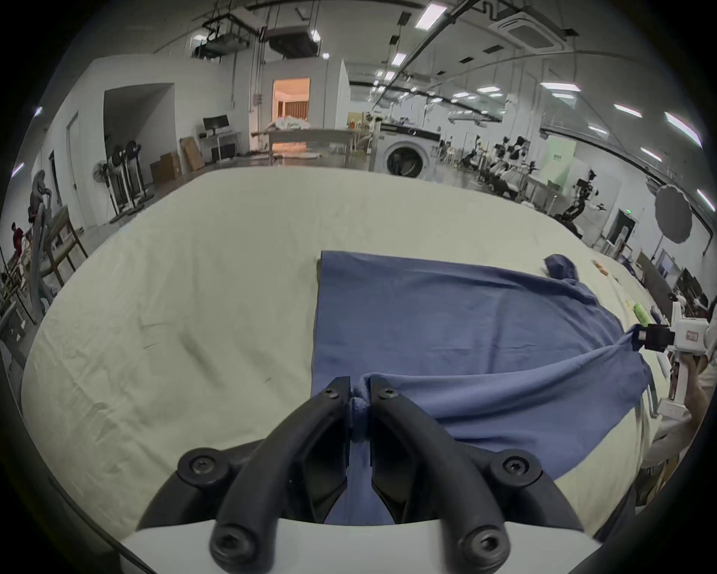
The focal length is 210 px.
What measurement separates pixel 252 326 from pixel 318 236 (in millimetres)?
204

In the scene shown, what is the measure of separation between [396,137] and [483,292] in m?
1.910

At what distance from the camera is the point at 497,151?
14.109ft

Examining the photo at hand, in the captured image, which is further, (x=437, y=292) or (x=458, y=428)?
(x=437, y=292)

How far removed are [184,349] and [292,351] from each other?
0.122 m

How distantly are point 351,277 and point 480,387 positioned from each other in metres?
0.189

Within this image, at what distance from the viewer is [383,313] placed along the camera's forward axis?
9.35 inches

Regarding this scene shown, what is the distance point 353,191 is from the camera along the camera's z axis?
1.864 ft

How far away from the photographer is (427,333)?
226 millimetres

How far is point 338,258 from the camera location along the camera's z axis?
0.915 feet

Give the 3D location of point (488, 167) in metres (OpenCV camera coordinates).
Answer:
(3.654, -3.350, 4.625)

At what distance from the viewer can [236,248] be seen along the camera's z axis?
30.5 cm

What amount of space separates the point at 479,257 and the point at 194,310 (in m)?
0.472

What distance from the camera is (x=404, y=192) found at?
622 millimetres

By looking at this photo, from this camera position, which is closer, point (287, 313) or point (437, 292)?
point (287, 313)

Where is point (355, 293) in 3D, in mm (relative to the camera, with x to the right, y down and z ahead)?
(-4, 7, 252)

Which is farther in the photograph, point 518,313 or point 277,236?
point 277,236

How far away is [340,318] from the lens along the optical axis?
225 millimetres

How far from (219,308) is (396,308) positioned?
210 millimetres

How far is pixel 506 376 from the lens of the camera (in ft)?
0.464

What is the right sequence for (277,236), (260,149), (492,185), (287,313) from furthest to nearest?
(260,149)
(492,185)
(277,236)
(287,313)

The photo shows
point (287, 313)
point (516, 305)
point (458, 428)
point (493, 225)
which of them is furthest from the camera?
point (493, 225)

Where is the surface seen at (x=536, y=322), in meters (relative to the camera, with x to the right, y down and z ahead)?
(0.251, 0.050, 0.229)
